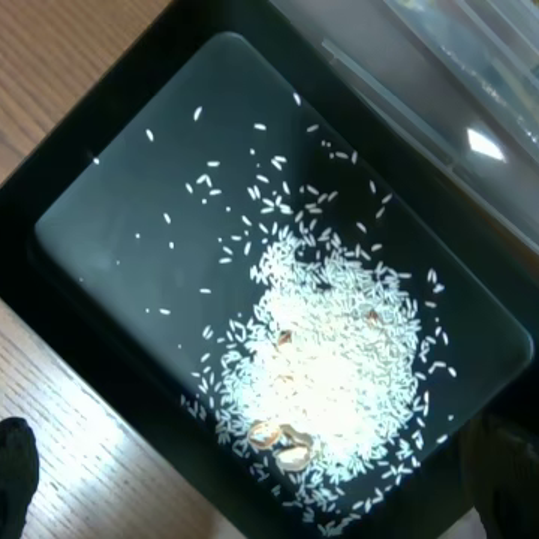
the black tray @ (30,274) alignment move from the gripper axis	left: 119 mm, down: 48 mm
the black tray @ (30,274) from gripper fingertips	212 mm
